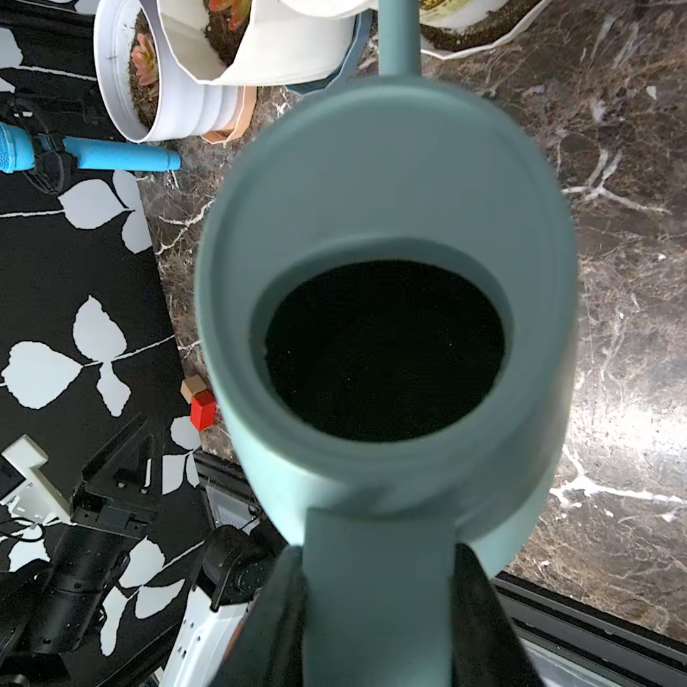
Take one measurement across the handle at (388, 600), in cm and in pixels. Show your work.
Physical size: about 2.4 cm
Opposite edges: (307, 598), (449, 602)
Size in pixels = sqrt((449 - 307)^2 + (602 - 598)^2) = 142 px
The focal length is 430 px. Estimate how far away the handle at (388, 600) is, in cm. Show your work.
Distance = focal length * physical size / size in pixels = 430 * 2.4 / 142 = 7.3 cm
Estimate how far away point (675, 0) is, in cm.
25.0
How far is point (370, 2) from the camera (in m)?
0.222
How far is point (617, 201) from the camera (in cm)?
29.2
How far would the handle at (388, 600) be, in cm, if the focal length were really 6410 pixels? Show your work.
Distance = focal length * physical size / size in pixels = 6410 * 2.4 / 142 = 108.3 cm
